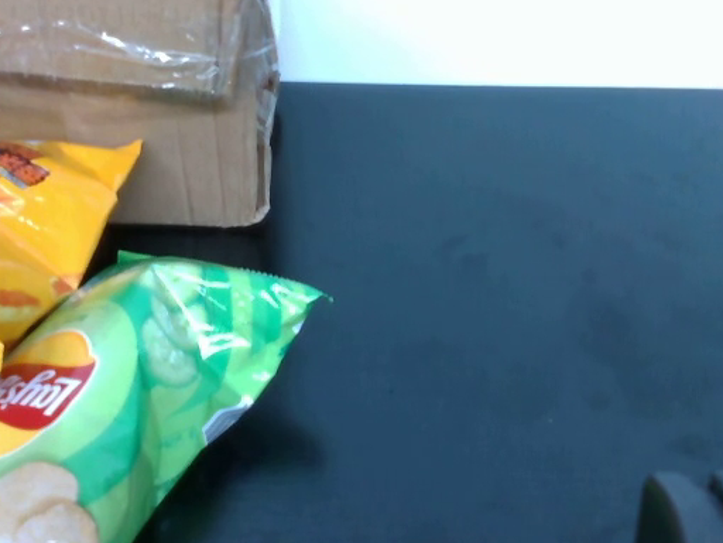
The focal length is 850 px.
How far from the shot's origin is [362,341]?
386mm

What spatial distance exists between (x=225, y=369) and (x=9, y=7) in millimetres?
178

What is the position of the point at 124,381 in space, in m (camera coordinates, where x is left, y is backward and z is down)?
(0.073, -0.262, 0.034)

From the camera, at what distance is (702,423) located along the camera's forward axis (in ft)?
1.169

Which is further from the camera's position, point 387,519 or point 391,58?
point 391,58

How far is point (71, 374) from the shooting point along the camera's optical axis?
256 millimetres

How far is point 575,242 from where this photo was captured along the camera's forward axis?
454 millimetres

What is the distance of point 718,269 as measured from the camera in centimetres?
44.1

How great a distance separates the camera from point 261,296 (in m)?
0.303

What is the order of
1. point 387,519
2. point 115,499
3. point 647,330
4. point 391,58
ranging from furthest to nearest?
point 391,58
point 647,330
point 387,519
point 115,499

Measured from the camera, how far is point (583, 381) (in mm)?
372

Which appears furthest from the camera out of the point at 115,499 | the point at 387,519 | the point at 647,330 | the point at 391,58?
the point at 391,58

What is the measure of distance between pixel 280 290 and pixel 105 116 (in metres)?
0.137

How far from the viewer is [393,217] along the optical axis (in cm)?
46.4

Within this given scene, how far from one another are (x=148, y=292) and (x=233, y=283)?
30 millimetres

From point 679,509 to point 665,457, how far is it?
0.258 metres

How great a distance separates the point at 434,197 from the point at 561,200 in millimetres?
72

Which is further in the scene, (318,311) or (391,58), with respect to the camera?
(391,58)

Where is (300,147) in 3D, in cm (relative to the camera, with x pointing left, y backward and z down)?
(3.6, -50.8, -7.3)

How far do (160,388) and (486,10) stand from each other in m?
0.400

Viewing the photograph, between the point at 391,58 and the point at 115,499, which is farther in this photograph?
the point at 391,58

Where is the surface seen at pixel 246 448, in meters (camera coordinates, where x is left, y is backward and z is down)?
(0.045, -0.334, 0.070)

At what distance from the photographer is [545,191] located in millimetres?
491
